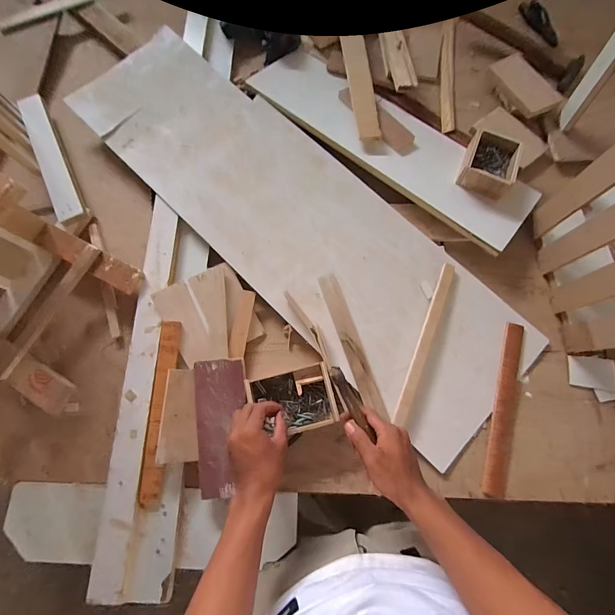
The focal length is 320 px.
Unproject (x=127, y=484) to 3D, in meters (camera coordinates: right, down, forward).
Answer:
(-0.294, 0.289, 0.531)

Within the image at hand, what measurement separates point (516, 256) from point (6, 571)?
76.49 inches

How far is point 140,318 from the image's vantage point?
601 mm

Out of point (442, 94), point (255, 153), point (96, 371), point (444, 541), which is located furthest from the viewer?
point (442, 94)

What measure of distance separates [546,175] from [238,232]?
0.67 m

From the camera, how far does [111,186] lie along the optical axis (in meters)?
0.70

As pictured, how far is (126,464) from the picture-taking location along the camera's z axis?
1.767ft

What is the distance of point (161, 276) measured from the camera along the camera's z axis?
24.60 inches

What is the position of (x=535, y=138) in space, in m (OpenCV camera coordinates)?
(0.493, -0.366, 0.703)

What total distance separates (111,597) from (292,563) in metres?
0.28

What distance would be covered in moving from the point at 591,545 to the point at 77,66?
2099 millimetres

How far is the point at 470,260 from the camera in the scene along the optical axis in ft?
2.20

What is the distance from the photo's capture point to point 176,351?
58.6cm

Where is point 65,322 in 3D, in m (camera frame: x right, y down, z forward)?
(-0.466, 0.028, 0.624)

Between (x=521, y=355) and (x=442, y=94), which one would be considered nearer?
(x=521, y=355)

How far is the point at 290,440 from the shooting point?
1.915 feet

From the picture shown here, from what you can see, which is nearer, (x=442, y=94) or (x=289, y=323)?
(x=289, y=323)

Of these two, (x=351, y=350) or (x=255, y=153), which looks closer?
(x=351, y=350)

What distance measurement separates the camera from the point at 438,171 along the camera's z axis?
0.67 m

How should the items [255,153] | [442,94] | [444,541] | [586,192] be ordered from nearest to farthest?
[444,541] → [586,192] → [255,153] → [442,94]

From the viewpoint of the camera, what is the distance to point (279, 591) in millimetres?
467

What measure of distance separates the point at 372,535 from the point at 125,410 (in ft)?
1.56

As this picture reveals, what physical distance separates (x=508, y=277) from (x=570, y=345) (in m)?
0.16
